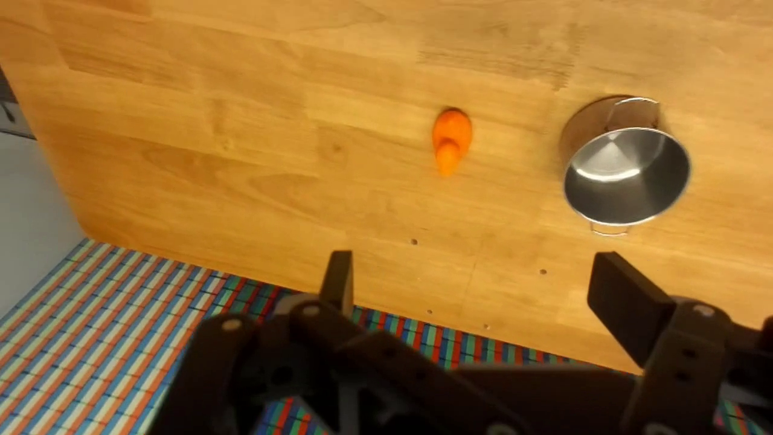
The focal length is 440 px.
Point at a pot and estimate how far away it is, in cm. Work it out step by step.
Pixel: (628, 175)
Edges: (586, 105), (651, 219)
Apparent size = sqrt((651 - 586)^2 + (219 - 105)^2) = 131 px
True size: about 11.4 cm
Distance from the camera = focal length * true size / apparent size = 440 * 11.4 / 131 = 38.3 cm
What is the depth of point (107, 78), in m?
0.505
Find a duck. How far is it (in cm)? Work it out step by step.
Pixel: (453, 132)
Edges: (452, 107), (452, 174)
Apparent size = 174 - 107 = 67 px
True size: about 6.3 cm
Distance from the camera = focal length * true size / apparent size = 440 * 6.3 / 67 = 41.4 cm
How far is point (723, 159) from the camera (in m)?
0.403
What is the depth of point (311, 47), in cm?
42.5
